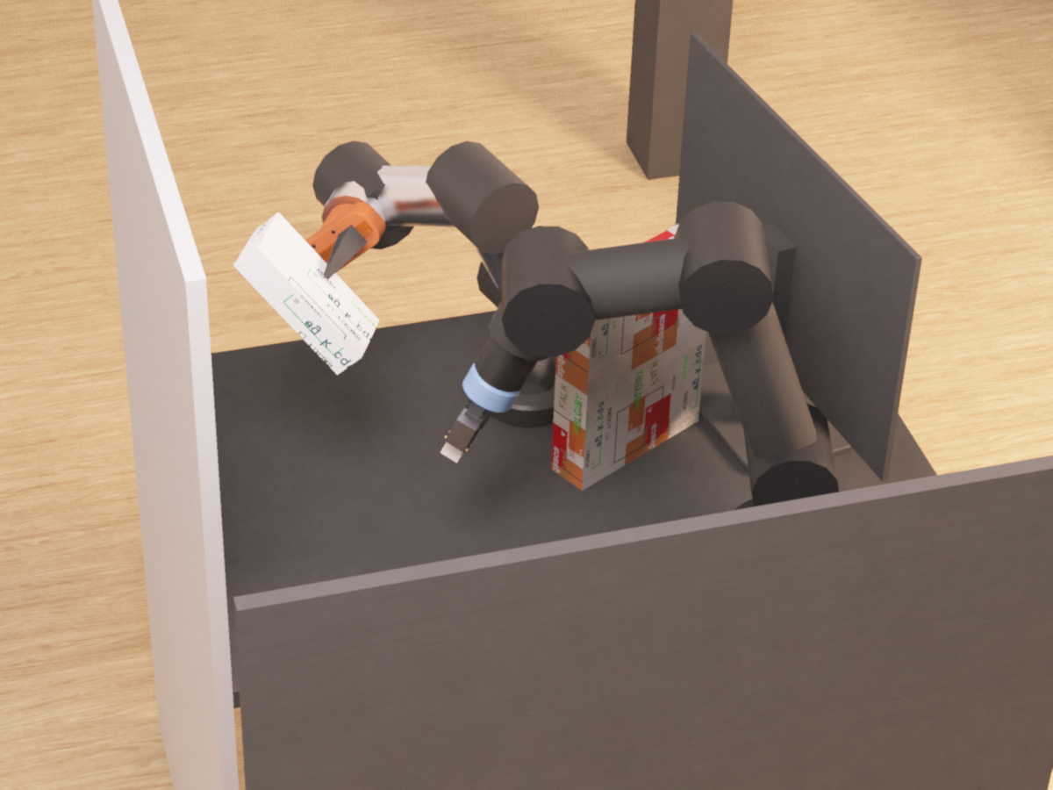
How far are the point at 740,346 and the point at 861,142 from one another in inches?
89.91

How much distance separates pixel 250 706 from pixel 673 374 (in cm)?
81.8

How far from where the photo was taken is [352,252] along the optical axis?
2.929m

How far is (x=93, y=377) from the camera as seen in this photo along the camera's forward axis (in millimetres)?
4313

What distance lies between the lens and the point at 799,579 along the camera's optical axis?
262.9 cm

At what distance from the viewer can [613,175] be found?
15.900 ft

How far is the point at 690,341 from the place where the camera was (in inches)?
121.72

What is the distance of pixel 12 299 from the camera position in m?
4.481

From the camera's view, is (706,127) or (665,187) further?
(665,187)

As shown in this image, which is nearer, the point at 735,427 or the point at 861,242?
the point at 861,242

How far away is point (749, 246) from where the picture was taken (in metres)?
2.703

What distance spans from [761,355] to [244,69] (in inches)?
100.74

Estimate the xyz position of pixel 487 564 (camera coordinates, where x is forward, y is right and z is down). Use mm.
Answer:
(2492, -39, 169)

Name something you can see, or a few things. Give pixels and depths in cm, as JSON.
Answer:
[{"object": "box", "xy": [307, 293], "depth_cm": 285.3}]

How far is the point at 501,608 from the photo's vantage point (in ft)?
8.302

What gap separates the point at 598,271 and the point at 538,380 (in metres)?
0.445

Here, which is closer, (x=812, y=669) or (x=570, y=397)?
(x=812, y=669)

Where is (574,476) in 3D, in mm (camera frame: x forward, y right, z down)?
(3083, 59, 100)
